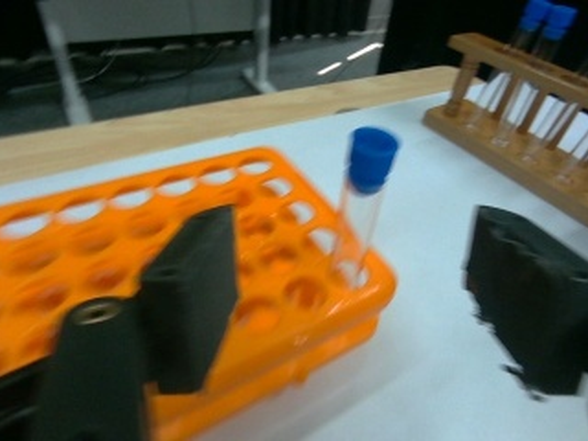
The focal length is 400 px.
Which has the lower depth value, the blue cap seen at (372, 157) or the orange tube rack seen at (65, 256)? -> The blue cap is closer.
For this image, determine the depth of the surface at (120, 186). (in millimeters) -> It's about 204 mm away.
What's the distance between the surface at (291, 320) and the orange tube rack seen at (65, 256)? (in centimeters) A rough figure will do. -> About 10 cm apart.
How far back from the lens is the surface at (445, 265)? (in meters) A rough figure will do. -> Somewhere near 0.25 m.
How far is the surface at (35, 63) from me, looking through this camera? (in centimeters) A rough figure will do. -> 179 cm, roughly.
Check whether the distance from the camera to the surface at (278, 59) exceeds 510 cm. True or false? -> False.
